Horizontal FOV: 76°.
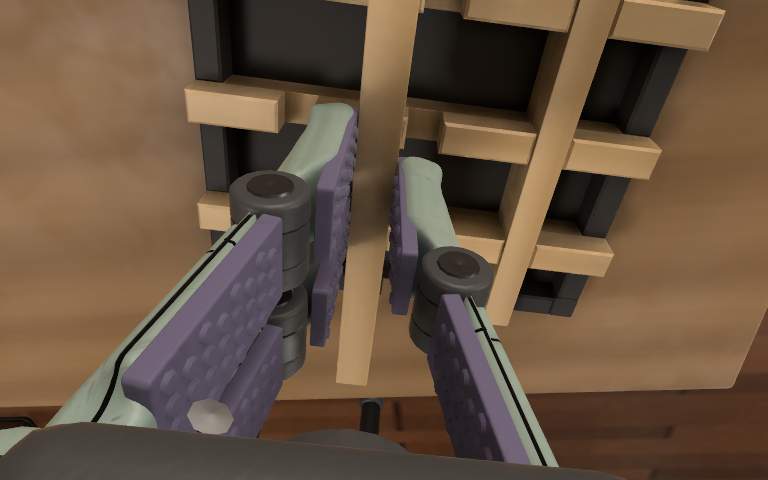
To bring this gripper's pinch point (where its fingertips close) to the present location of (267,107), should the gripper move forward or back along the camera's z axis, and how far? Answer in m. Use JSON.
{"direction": "forward", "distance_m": 0.040}

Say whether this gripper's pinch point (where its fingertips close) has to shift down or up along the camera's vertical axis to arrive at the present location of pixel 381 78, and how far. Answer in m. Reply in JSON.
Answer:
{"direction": "up", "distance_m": 0.033}

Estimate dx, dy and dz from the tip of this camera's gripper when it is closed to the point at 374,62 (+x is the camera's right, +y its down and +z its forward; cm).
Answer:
(0.1, -3.6, -1.0)

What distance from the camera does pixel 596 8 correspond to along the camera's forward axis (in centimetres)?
15.1

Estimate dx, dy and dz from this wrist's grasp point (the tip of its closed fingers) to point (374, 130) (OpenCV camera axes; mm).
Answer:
(1, -22, 0)

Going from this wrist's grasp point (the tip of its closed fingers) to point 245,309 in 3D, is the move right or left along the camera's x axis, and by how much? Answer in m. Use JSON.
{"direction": "left", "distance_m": 0.018}

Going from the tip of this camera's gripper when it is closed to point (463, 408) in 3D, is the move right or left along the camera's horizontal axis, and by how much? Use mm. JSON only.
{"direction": "right", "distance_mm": 17}

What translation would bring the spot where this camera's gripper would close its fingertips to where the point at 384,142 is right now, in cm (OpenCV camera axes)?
(0.4, -1.9, 0.2)

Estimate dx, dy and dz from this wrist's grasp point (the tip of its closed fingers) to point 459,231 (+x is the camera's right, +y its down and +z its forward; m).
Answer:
(0.035, 0.005, 0.069)

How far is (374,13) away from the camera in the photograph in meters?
0.117

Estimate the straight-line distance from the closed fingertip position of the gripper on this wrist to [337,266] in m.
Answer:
0.021

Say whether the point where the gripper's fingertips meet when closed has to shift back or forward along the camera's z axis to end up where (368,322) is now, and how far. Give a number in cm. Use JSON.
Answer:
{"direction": "forward", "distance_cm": 4.0}

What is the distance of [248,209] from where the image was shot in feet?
0.279

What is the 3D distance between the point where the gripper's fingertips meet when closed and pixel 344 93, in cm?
7.3

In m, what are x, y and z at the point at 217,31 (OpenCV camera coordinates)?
(-0.058, -0.072, 0.170)

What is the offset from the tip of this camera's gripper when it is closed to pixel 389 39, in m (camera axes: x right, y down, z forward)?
(0.005, -0.041, -0.013)

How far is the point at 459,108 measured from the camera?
0.188 m

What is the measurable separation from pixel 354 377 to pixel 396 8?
130 mm
